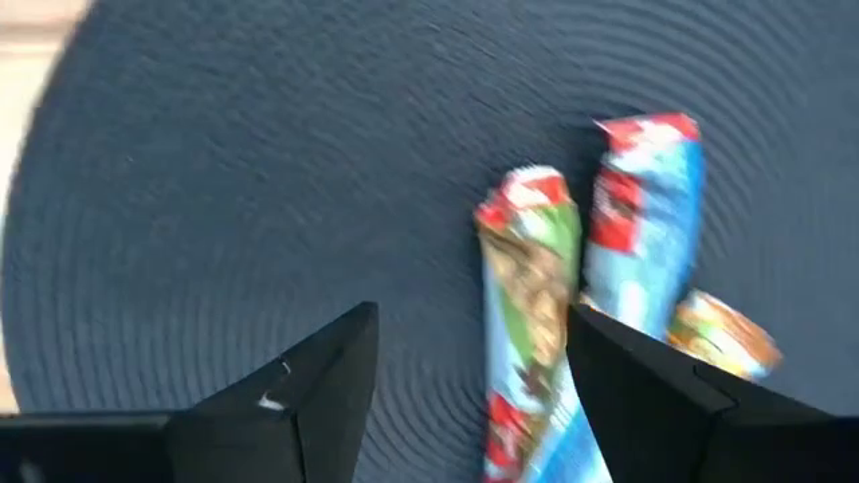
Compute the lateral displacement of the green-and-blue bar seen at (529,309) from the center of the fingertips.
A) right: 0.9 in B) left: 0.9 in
A) right: 0.9 in
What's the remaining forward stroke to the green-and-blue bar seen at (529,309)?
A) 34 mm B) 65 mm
A) 34 mm
